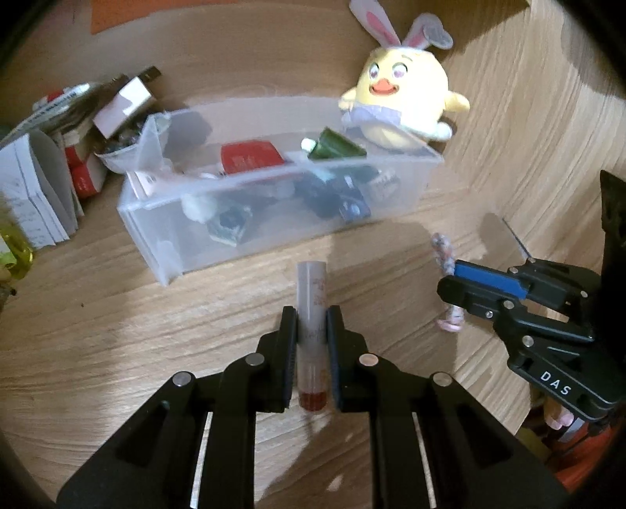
Q: Depth estimate for the spot at pixel <107, 218>, please. Give it in inches. Format: JSON
A: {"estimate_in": 7.3}
Q: Depth estimate for the spot at pixel <304, 193>, please. Give it in inches. Format: JSON
A: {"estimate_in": 6.2}
Q: Depth estimate for the spot at pixel <463, 188>, please. Give it in inches. Format: JSON
A: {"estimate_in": 12.5}
Q: Depth estimate for the spot at pixel <185, 178>, please. Give it in inches. Format: JSON
A: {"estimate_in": 5.1}
Q: Depth estimate for the spot at pixel <314, 224>, please. Give it in inches. Format: JSON
A: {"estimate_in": 7.5}
Q: Depth estimate for the spot at pixel <166, 174>, please. Give it in inches. Format: JSON
A: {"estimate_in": 4.9}
Q: How far away does the spot at pixel <403, 263> sit from the point where this was shot, in inches? Format: JSON
A: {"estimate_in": 7.9}
Q: Can you estimate how far the spot at pixel <166, 174> is from the spot at pixel <314, 224>, in inches? Format: JSON
A: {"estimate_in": 4.6}
